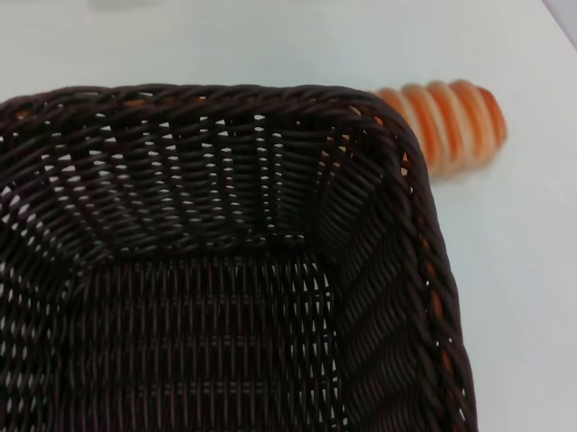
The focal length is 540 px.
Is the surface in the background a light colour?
Yes, it's whitish.
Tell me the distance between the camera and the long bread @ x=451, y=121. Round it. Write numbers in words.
thirty-three centimetres
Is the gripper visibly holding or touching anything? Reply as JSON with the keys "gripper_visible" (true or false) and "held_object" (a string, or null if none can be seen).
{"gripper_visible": false, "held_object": null}
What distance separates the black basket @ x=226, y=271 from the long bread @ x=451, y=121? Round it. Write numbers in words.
sixteen centimetres
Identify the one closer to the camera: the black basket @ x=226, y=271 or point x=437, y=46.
the black basket @ x=226, y=271
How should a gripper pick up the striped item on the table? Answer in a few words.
Gently, around its middle, without squeezing hard.
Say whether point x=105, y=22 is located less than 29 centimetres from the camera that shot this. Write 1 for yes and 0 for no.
0
